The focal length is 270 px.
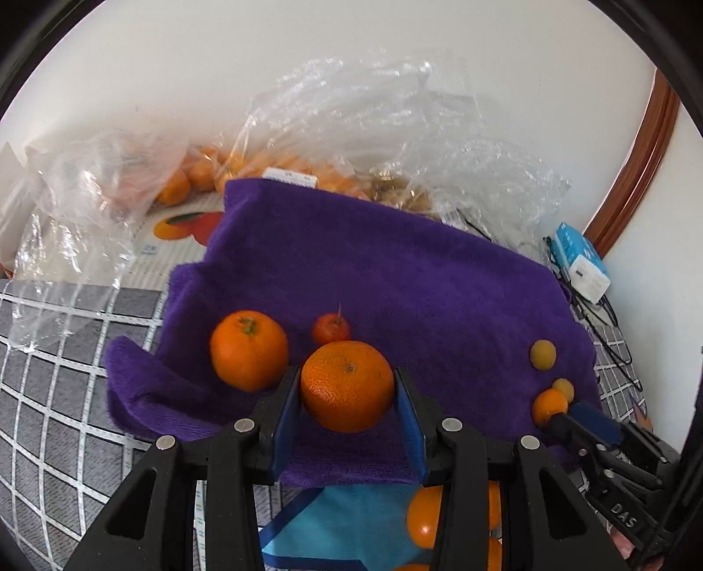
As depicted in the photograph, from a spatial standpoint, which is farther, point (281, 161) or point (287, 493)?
point (281, 161)

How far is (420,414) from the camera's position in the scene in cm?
8.1

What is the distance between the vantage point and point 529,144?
0.296 meters

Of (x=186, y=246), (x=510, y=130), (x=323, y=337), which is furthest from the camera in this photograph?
(x=510, y=130)

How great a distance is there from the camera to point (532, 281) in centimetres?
25.1

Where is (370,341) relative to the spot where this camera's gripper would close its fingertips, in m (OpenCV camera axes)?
(0.015, -0.011, 0.046)

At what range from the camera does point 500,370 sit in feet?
0.613

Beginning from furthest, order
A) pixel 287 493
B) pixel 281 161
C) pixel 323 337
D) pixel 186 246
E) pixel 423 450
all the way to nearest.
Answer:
pixel 281 161 → pixel 186 246 → pixel 323 337 → pixel 287 493 → pixel 423 450

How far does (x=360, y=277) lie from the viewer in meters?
0.212

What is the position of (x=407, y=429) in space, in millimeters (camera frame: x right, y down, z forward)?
(21, 43, 85)

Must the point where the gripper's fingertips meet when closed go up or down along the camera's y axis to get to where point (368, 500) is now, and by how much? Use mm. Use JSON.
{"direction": "down", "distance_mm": 70}

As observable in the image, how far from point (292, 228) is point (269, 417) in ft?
0.555

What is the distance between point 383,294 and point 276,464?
157mm

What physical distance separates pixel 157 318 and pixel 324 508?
0.501 ft

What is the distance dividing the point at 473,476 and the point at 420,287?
0.183 m

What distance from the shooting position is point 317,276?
0.201 metres

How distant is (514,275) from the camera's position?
0.826 ft

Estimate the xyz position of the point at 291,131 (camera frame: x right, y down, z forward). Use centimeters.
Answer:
(-6.0, -18.5, 24.1)

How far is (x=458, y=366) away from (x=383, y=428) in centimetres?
7.6

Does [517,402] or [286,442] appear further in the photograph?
[517,402]

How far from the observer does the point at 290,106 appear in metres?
0.225

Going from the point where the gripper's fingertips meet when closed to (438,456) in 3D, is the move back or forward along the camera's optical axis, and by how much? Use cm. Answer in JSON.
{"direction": "back", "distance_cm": 6.4}

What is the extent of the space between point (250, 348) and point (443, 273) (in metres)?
0.189

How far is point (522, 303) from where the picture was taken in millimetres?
246

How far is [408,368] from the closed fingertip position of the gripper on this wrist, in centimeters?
5.7

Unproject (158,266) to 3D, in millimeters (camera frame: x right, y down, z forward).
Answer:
(-155, -32, 181)
